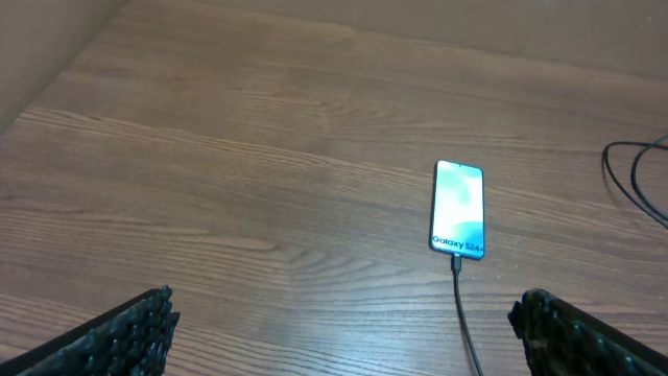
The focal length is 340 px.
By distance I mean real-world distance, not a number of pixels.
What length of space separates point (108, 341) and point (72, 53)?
30.36 inches

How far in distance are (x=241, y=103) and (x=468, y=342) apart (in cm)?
49.9

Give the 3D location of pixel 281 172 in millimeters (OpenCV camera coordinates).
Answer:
(-82, -24, 518)

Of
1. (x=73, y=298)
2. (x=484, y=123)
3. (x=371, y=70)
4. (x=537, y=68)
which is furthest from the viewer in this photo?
(x=537, y=68)

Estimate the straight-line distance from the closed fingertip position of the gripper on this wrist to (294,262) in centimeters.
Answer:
35.6

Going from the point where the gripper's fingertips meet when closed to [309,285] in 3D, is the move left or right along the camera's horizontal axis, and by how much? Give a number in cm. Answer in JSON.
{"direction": "left", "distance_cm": 3.1}

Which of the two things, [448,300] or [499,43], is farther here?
[499,43]

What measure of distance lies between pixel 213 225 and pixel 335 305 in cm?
19.6

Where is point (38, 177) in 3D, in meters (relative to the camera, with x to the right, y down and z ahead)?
(-0.425, -0.017, 0.479)

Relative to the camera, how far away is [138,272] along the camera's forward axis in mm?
419

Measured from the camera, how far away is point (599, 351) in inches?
2.57

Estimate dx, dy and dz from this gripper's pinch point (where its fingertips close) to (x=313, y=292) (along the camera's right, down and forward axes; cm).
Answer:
(-2.6, 9.6, 32.8)

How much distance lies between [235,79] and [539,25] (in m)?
0.621

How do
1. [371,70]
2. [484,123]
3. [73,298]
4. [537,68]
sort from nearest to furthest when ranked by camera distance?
[73,298], [484,123], [371,70], [537,68]

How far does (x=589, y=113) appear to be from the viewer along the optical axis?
2.137ft

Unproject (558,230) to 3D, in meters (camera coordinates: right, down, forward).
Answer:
(0.335, 0.062, 0.502)

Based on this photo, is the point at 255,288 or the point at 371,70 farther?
the point at 371,70

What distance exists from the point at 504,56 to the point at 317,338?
690 millimetres

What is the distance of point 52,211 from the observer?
45.3cm

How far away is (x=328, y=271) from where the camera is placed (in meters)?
0.440

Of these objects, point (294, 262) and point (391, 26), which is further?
point (391, 26)

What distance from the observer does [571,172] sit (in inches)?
22.28

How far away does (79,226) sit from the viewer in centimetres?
44.5

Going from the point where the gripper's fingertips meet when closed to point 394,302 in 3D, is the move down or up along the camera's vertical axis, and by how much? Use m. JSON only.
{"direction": "down", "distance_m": 0.109}

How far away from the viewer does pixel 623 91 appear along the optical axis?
699 millimetres

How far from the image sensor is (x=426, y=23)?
0.720 meters

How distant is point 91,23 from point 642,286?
3.404 feet
